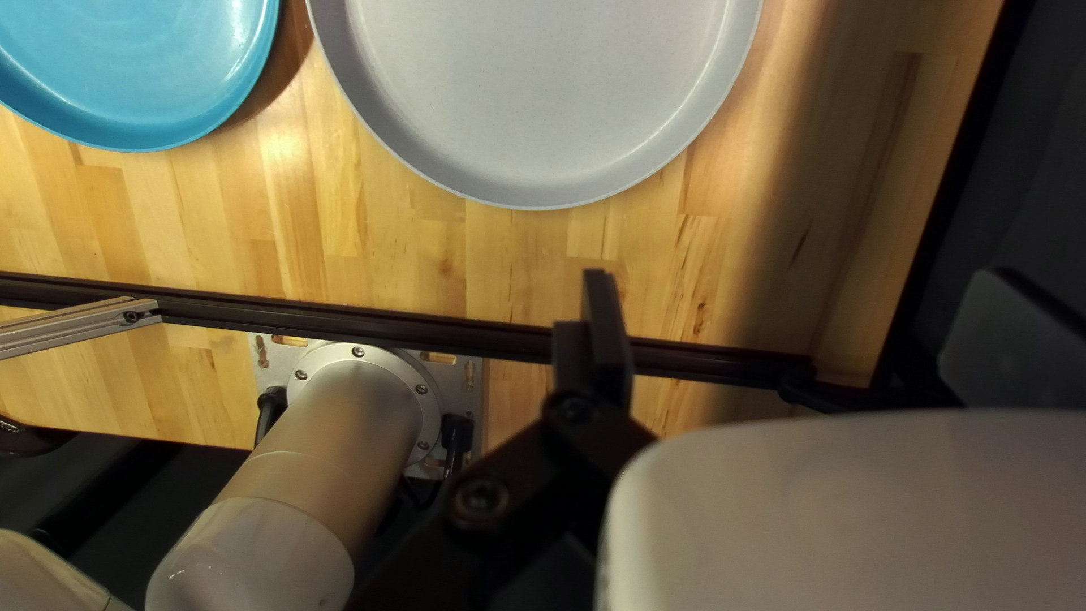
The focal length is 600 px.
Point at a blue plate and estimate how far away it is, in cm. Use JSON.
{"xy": [130, 73], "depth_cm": 38.7}
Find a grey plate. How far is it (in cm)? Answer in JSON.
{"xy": [537, 100], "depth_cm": 36.7}
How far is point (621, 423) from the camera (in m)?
0.099
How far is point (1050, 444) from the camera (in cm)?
7.4
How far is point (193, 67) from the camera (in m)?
0.381
